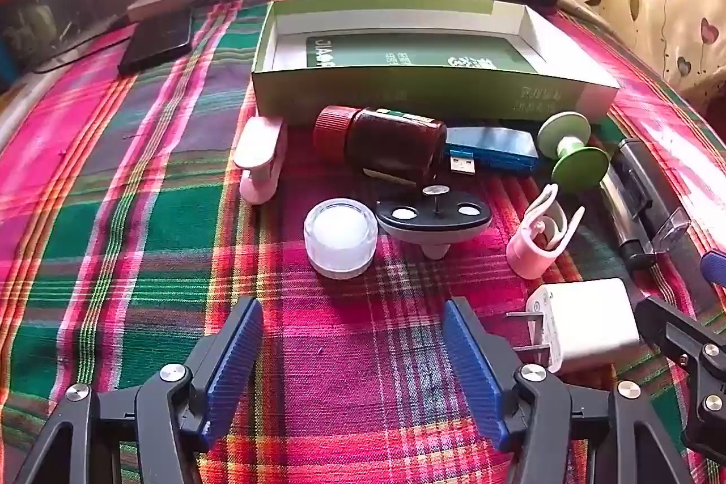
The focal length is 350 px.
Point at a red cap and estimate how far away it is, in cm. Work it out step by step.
Location: (331, 126)
Endpoints: (324, 157), (340, 106)
Apparent size = √((340 - 324)² + (157 - 106)²) = 53 px
True size ≈ 2.4 cm
Depth = focal length × true size / apparent size = 350 × 2.4 / 53 = 15.8 cm
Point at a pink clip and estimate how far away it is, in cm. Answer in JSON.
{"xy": [546, 218], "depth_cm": 13.2}
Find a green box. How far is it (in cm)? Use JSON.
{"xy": [458, 56], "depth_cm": 24.8}
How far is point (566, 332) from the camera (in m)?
0.10
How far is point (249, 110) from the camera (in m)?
0.20
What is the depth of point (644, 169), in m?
0.14
